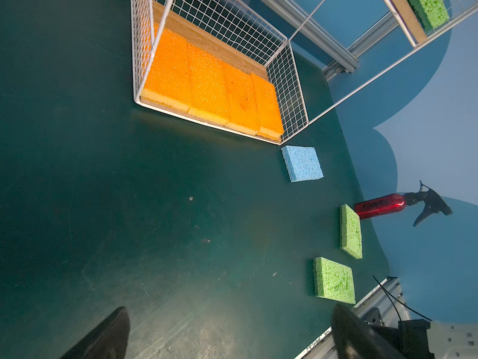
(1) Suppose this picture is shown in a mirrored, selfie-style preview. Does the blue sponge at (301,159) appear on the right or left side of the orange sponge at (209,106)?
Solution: left
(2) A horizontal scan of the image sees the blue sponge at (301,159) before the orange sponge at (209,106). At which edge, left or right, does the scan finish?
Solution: left
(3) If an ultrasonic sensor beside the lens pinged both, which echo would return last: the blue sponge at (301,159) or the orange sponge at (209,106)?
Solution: the blue sponge
